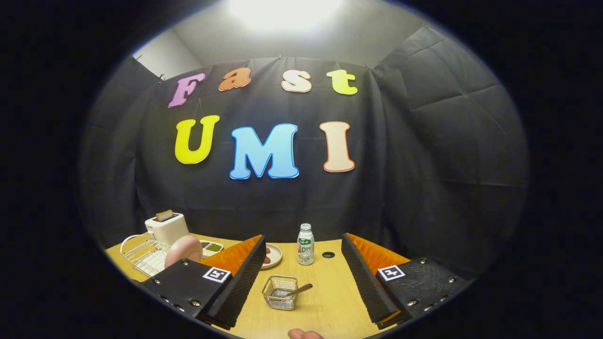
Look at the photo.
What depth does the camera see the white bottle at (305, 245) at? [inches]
Approximately 18.5 inches.

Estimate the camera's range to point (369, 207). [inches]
Roughly 30.1 inches.

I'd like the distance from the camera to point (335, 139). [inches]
29.6 inches from the camera.

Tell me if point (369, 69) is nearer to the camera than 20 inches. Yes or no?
No

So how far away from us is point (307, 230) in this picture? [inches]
The depth is 18.9 inches.

